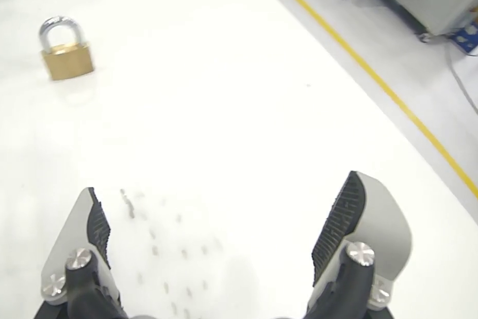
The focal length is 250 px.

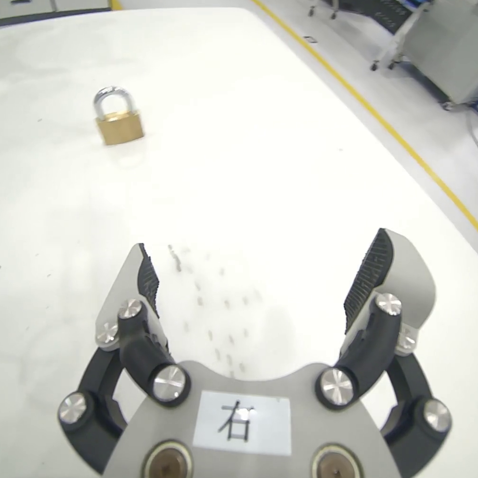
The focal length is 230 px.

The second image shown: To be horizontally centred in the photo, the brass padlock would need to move right.
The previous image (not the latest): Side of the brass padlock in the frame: left.
